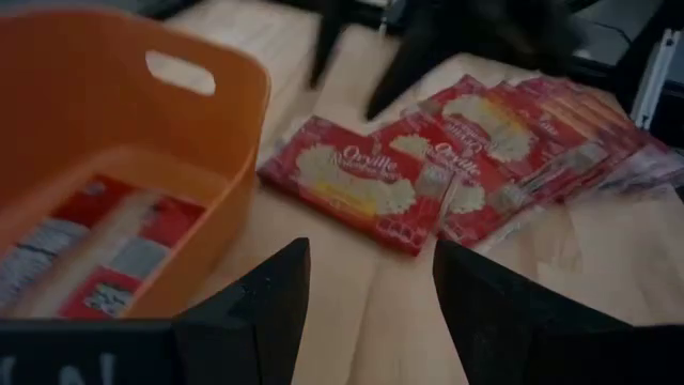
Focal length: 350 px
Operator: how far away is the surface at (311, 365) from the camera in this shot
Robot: I'd say 8.3 in.
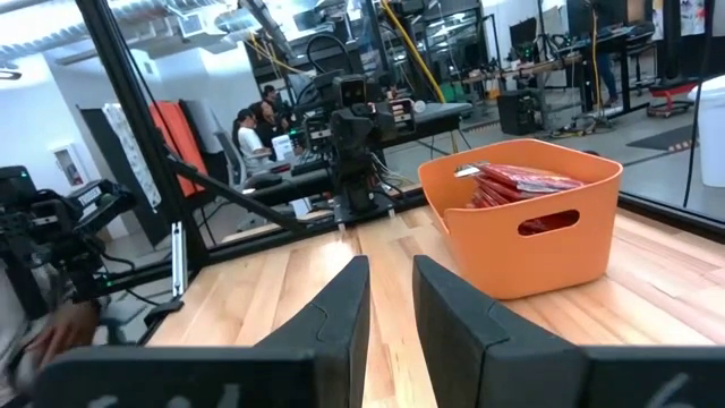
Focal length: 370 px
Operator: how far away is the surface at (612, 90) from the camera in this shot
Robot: I'd say 162.2 in.
